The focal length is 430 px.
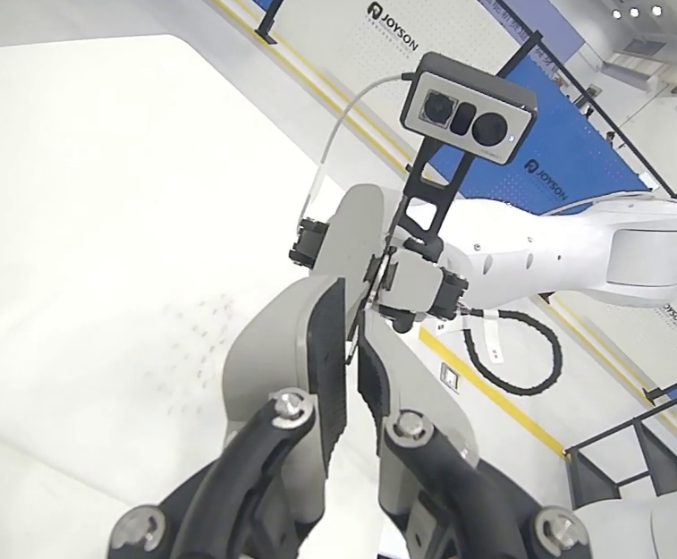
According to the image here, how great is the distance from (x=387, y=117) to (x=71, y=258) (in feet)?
9.96

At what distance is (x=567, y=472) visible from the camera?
6.831 ft

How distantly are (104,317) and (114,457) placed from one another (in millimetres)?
113

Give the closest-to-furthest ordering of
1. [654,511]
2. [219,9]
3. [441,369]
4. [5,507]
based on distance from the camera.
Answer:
[5,507] < [654,511] < [441,369] < [219,9]

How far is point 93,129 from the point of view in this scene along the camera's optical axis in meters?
0.46

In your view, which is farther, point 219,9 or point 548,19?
point 548,19

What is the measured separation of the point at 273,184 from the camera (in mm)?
630

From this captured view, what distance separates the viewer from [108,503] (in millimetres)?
267

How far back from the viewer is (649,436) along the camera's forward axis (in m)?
1.72

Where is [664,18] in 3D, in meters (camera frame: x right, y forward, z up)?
(4.822, 6.140, 3.902)

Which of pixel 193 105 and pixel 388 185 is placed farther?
pixel 388 185

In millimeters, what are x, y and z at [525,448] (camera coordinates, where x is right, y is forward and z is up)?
(921, 1992, -830)

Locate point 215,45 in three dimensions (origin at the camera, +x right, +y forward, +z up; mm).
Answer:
(-679, 2456, 1287)

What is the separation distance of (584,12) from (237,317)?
830.9cm

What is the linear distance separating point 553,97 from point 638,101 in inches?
172.14

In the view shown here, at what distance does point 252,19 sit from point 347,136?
102.1 centimetres

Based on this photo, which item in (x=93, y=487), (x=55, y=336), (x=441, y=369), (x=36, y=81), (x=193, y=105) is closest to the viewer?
(x=93, y=487)

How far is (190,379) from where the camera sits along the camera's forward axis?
1.169 feet

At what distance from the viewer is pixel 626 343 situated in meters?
3.45

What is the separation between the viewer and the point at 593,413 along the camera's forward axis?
2699 millimetres

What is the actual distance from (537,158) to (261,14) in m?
2.10

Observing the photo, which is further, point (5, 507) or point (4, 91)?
point (4, 91)

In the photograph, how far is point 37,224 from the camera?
357mm
